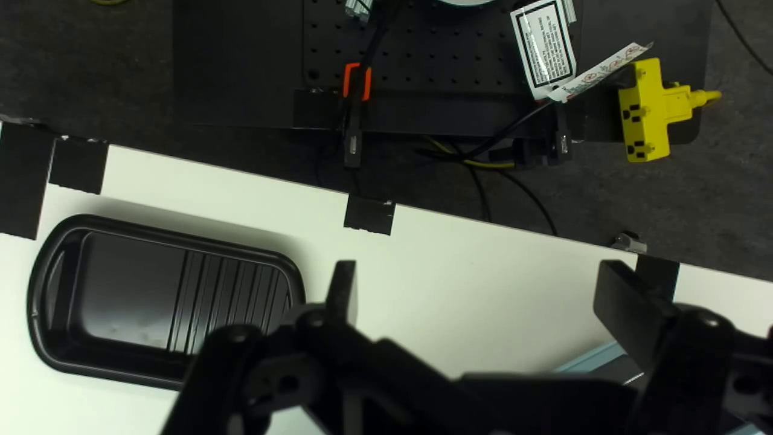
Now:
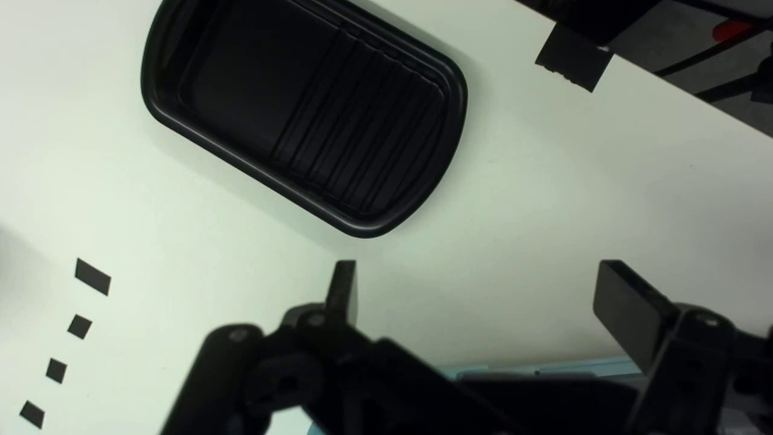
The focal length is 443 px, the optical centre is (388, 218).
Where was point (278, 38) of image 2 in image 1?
[140, 267]
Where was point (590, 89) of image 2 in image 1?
[388, 233]
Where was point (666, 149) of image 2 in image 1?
[452, 258]
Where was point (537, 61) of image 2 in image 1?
[345, 225]
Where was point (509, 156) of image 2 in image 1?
hidden
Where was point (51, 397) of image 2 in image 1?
out of view
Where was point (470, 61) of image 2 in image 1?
[296, 239]
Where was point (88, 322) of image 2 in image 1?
out of view
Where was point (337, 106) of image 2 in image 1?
[206, 302]
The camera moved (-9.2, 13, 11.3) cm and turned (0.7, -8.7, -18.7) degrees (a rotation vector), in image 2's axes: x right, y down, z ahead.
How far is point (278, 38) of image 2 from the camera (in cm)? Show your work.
Match in image 1: (140, 267)
Lens distortion: small
Corrected for the turn = (140, 267) rotated by (-0.7, 8.7, 18.7) degrees = (218, 203)
Disparity in y = 203 − 38 = 165 px
Pixels from centre = 203 − 218 = -15 px
Depth = (focal length × move down − pixels from centre × move ahead) / disparity = (443 × 13 − (-15) × 11.3) / 165 = (5759 − (-169.5)) / 165 = 5928.5 / 165 = 35.9 cm
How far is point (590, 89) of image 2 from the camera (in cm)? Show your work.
Match in image 1: (388, 233)
Lens distortion: small
Corrected for the turn = (388, 233) rotated by (-0.7, 8.7, 18.7) degrees = (449, 249)
Disparity in y = 249 − 89 = 160 px
Pixels from centre = 249 − 218 = 31 px
Depth = (focal length × move down − pixels from centre × move ahead) / disparity = (443 × 13 − 31 × 11.3) / 160 = (5759 − 350.3) / 160 = 5408.7 / 160 = 33.8 cm
